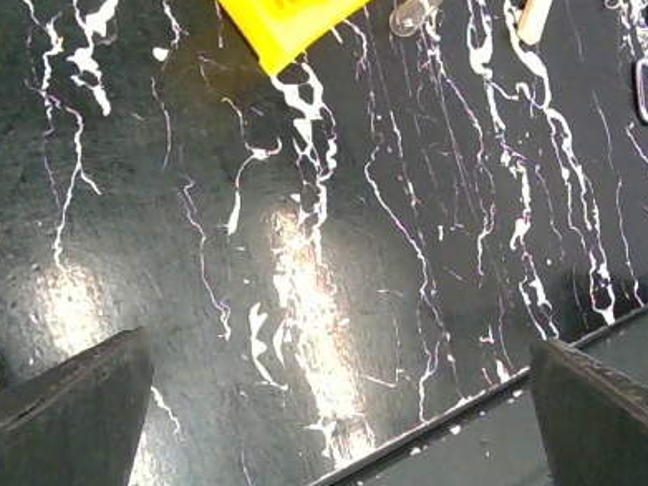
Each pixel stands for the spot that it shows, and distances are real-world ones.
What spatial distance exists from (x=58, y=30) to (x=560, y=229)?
0.293 meters

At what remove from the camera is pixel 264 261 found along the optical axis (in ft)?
0.937

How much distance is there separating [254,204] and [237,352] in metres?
0.064

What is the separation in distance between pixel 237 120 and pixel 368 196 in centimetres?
7.5

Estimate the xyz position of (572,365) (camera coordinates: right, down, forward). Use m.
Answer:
(0.048, 0.024, 0.123)

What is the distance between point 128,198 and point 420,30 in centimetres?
18.5

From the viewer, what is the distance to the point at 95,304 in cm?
24.7

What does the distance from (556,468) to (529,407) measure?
0.244 meters

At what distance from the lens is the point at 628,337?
414mm

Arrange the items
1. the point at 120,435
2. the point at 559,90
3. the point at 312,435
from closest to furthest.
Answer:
the point at 120,435 < the point at 312,435 < the point at 559,90

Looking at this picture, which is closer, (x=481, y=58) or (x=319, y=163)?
(x=319, y=163)

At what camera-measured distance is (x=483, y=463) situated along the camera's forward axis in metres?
0.336

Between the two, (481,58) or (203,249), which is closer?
(203,249)

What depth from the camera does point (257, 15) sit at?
0.282 metres

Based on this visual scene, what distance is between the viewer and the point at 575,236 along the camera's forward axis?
40.0 cm

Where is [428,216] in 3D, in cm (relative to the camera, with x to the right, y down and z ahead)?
(5.5, -1.4, 33.8)

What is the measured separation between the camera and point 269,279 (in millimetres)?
286

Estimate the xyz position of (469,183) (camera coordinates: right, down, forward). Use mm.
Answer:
(81, -33, 357)

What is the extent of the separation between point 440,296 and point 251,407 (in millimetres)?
118

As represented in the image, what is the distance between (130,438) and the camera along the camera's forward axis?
0.134 meters

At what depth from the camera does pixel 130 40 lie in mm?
266

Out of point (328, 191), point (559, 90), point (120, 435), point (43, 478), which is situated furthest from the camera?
point (559, 90)

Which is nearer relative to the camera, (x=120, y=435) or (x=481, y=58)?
(x=120, y=435)
